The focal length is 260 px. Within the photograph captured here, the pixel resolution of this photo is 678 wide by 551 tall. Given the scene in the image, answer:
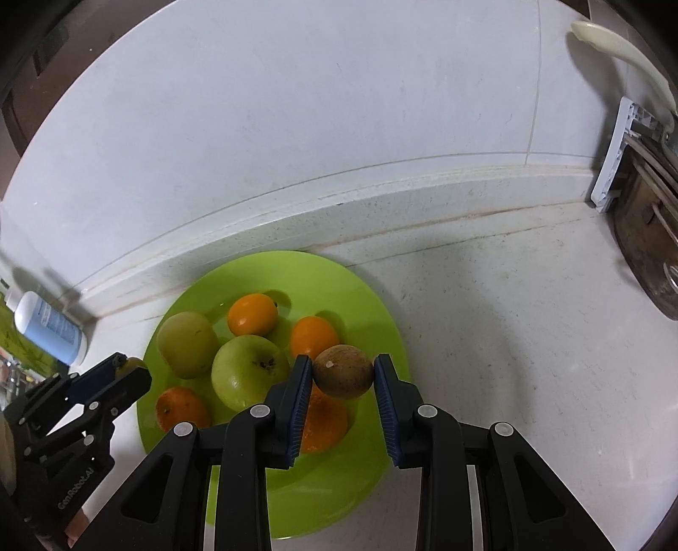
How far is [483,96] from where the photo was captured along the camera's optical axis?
5.64 inches

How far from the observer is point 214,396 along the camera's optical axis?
0.563 ft

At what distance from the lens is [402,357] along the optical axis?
0.492ft

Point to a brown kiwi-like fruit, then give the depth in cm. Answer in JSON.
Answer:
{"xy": [343, 371], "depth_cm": 11.1}

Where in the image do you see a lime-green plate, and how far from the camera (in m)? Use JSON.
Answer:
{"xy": [348, 288], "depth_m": 0.186}

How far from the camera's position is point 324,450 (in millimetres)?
126

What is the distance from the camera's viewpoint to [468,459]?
6.5 centimetres

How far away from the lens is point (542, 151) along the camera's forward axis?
184 mm

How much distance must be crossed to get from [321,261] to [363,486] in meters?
0.16

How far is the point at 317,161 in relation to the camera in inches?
7.33

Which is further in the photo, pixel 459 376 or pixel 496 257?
pixel 496 257

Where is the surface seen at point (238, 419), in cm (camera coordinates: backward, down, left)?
(-7.1, 4.1, 3.3)

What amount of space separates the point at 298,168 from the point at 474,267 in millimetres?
166

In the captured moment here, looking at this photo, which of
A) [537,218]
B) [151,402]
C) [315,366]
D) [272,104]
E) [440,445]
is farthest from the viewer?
[537,218]

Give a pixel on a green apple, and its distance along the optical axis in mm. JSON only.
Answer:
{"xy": [248, 371], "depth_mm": 133}

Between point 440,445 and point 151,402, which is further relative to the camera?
point 151,402

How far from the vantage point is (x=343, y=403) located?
0.15 metres

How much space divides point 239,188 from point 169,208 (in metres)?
0.07

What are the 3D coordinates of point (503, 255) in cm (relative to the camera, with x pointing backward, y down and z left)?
(-20.1, -3.3, -14.4)

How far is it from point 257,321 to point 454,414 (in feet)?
0.48
